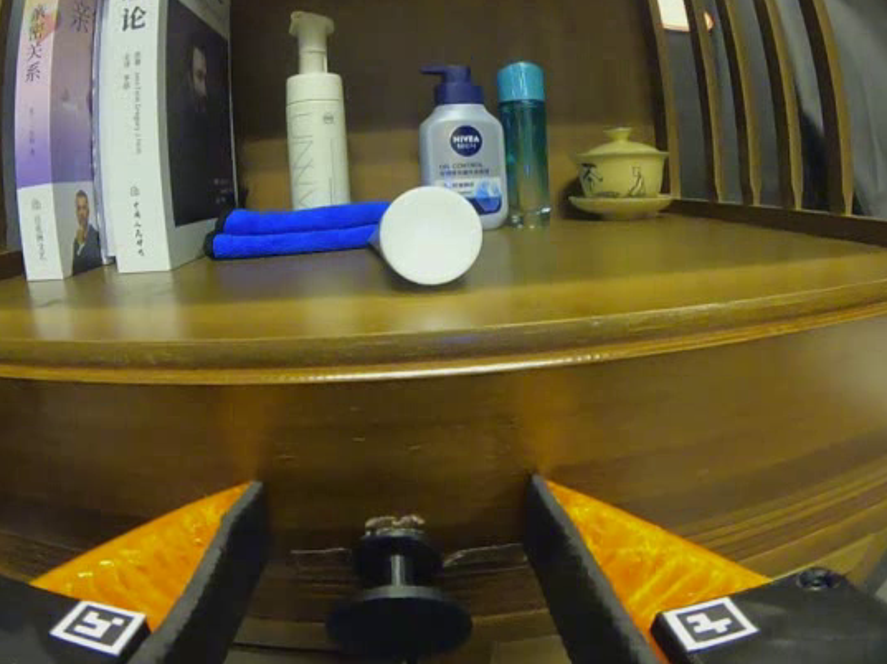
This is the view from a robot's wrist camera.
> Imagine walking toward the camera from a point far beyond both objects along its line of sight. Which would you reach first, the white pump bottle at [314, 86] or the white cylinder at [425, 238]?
The white pump bottle
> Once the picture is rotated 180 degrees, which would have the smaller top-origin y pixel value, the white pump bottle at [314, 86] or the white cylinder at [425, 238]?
The white cylinder
